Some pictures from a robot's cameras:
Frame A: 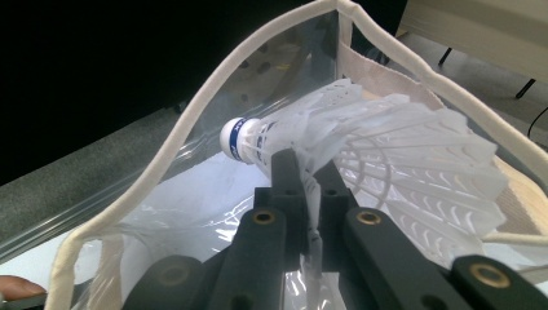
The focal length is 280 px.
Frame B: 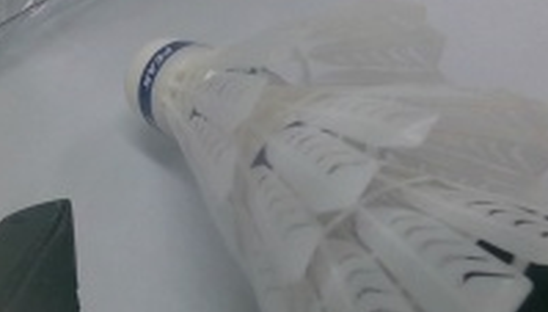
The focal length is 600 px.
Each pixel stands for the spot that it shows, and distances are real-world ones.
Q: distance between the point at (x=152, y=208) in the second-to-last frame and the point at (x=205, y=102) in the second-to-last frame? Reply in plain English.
Straight-line distance, the point at (x=152, y=208) in the second-to-last frame to the point at (x=205, y=102) in the second-to-last frame: 235 mm.
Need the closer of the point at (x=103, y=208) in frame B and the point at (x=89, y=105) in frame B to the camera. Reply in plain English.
Between the point at (x=103, y=208) in frame B and the point at (x=89, y=105) in frame B, the lens is nearest to the point at (x=103, y=208) in frame B.
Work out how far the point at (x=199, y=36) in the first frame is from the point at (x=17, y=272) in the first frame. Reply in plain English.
The real-world distance between the point at (x=199, y=36) in the first frame and the point at (x=17, y=272) in the first frame is approximately 806 mm.
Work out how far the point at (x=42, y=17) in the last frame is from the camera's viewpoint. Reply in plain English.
The camera sees the point at (x=42, y=17) in the last frame at a depth of 215 mm.
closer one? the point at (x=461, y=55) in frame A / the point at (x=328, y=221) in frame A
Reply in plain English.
From the camera's viewpoint, the closer of the point at (x=461, y=55) in frame A and the point at (x=328, y=221) in frame A is the point at (x=328, y=221) in frame A.
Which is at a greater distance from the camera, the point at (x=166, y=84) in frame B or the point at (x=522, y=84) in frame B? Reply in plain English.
When the point at (x=166, y=84) in frame B and the point at (x=522, y=84) in frame B are compared by camera distance, the farther is the point at (x=522, y=84) in frame B.
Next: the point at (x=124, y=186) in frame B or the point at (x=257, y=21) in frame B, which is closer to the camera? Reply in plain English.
Between the point at (x=124, y=186) in frame B and the point at (x=257, y=21) in frame B, the one more in the foreground is the point at (x=124, y=186) in frame B.
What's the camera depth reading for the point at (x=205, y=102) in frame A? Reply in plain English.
The depth of the point at (x=205, y=102) in frame A is 157 mm.
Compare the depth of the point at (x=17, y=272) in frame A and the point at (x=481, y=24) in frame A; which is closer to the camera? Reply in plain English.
When the point at (x=17, y=272) in frame A and the point at (x=481, y=24) in frame A are compared by distance to the camera, the closer is the point at (x=17, y=272) in frame A.
